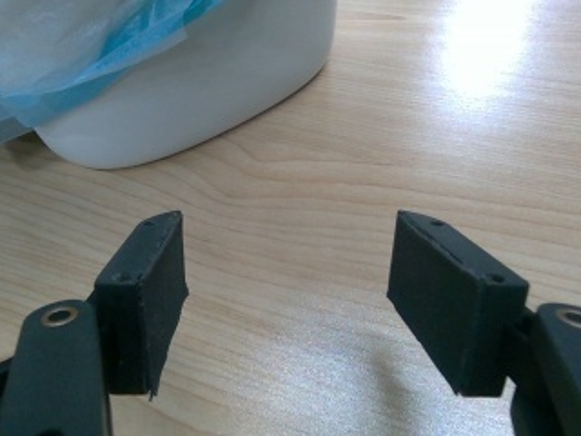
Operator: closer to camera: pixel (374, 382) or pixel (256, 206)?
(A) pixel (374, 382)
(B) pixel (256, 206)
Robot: (A) pixel (374, 382)
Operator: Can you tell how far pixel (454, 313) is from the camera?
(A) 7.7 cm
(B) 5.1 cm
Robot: (A) 7.7 cm
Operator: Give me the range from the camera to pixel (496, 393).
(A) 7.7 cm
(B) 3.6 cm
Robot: (A) 7.7 cm
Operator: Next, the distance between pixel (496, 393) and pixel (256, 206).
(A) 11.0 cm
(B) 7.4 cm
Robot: (A) 11.0 cm
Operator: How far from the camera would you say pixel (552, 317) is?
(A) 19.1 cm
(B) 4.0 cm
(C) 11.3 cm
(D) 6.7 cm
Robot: (D) 6.7 cm
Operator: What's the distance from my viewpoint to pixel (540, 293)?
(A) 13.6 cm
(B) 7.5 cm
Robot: (A) 13.6 cm
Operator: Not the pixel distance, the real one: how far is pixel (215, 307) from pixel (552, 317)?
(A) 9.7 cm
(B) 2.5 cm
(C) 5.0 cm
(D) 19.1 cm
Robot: (A) 9.7 cm
